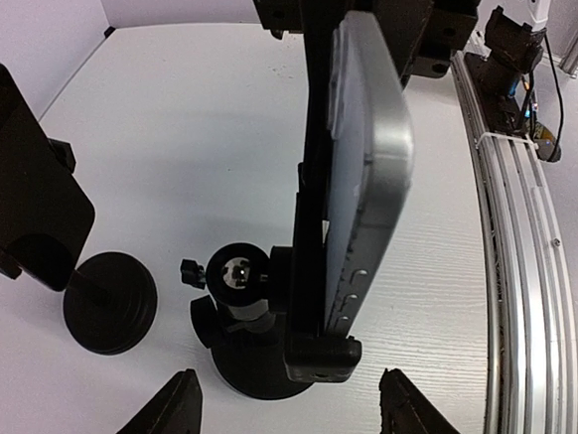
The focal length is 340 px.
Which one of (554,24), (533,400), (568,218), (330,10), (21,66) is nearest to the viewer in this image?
(330,10)

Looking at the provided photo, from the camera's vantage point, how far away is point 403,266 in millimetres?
337

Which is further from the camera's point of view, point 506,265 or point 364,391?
point 506,265

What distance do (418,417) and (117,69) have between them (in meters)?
0.663

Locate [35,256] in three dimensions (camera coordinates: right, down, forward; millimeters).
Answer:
(-152, 24, 163)

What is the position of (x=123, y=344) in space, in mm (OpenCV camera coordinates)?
(-161, 124, 288)

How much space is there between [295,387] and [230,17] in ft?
2.228

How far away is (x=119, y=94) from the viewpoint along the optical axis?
19.26 inches

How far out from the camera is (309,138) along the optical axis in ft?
0.385

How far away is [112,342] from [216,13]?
0.640m

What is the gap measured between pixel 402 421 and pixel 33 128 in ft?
0.697

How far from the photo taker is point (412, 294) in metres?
0.321

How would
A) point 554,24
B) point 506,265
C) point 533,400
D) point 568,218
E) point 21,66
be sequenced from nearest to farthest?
point 533,400 < point 506,265 < point 568,218 < point 21,66 < point 554,24

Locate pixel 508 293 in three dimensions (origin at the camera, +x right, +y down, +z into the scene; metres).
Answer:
(0.241, 0.084, 0.311)

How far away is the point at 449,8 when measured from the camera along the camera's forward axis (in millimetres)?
114

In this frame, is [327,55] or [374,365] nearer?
[327,55]

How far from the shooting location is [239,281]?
0.128 metres

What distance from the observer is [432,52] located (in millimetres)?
142

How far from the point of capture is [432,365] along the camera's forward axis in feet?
0.932

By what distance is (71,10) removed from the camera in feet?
1.651

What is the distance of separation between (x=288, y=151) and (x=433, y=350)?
282mm

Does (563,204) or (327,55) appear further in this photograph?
(563,204)

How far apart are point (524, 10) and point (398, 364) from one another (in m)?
0.456
